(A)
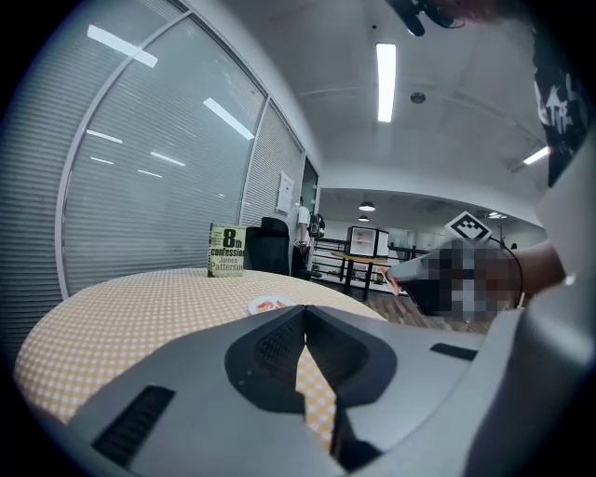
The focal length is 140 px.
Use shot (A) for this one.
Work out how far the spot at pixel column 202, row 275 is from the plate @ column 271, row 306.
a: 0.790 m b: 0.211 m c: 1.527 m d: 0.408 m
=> d: 0.408 m
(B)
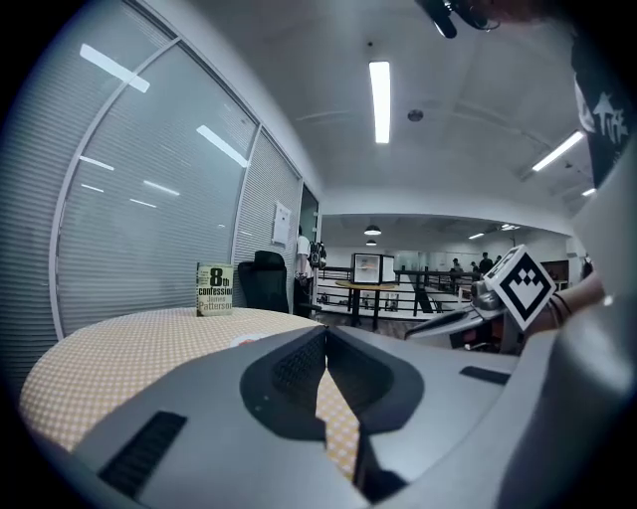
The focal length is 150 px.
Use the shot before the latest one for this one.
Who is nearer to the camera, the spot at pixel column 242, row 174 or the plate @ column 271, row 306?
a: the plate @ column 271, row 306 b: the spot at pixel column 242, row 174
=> a: the plate @ column 271, row 306
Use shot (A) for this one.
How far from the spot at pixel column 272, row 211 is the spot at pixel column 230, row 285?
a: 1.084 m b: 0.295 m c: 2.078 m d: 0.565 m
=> a: 1.084 m
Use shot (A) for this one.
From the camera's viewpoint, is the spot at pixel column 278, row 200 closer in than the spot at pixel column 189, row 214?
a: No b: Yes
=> a: No
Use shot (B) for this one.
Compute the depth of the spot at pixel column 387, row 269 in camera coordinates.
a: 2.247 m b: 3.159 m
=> a: 2.247 m
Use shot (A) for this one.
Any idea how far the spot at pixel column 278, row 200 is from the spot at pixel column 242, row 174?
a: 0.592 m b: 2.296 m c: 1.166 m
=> a: 0.592 m
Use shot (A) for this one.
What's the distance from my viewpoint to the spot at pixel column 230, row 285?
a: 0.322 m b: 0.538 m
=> b: 0.538 m
